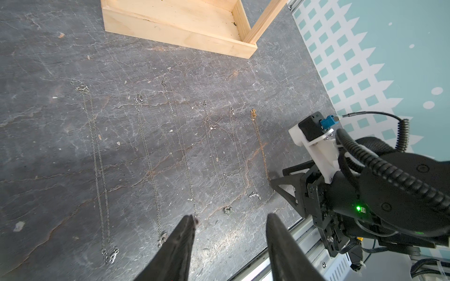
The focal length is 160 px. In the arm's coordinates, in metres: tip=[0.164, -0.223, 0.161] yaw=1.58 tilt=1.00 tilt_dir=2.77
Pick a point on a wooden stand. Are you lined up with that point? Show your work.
Wooden stand: at (202, 24)
Going straight down, the gripper lands at: (172, 218)
Gap right in the image ≈ 0.013 m
Gap up in the image ≈ 0.375 m
Image right, in the arm's axes = (cos(yaw), sin(yaw)) = (cos(1.58), sin(1.58)) = (-0.009, 1.000)
Image up, in the arm's axes = (-sin(yaw), cos(yaw)) = (-1.000, -0.009)
Move = gap right · image right + gap up · image up = 0.013 · (-0.009, 1.000) + 0.375 · (-1.000, -0.009) = (-0.375, 0.010) m
Target = tip + move = (0.164, -0.223) + (-0.375, 0.010) = (-0.211, -0.213) m
Distance to move = √((-0.375)² + 0.010²) = 0.375 m
Lined up (within 0.02 m)? 0.375 ≥ 0.02, so no
